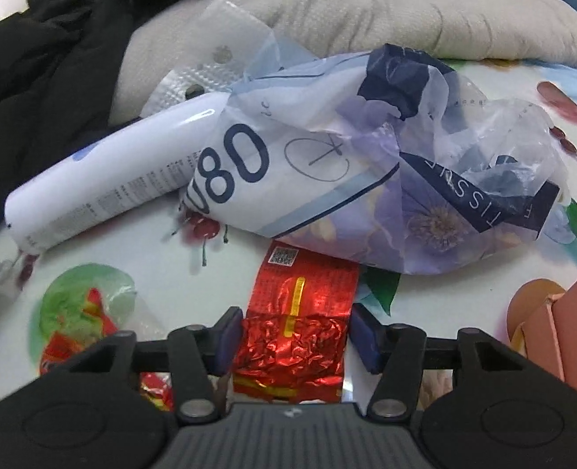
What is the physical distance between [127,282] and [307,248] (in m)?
0.130

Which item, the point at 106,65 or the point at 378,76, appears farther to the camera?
the point at 106,65

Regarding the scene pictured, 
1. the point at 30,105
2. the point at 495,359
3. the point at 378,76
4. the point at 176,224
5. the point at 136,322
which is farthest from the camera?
the point at 30,105

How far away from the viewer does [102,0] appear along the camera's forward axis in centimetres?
31.4

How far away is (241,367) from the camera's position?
129 mm

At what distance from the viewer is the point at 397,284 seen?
0.179 metres

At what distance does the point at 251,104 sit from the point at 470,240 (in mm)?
136

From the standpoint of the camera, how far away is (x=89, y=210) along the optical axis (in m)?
0.225

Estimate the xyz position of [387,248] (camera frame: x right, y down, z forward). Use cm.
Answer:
(4.9, 0.7, 15.6)

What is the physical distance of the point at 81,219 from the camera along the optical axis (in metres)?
0.227

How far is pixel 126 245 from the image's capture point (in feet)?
0.739

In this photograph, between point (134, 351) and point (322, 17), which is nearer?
point (134, 351)

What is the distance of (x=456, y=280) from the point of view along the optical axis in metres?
0.176

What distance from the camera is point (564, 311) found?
100mm

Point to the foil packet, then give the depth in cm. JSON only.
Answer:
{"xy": [296, 315], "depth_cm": 13.8}

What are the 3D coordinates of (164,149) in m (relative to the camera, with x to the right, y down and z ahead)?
(-0.086, -0.059, 0.212)

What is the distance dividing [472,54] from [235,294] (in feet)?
1.284

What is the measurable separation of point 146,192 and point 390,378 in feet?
0.731
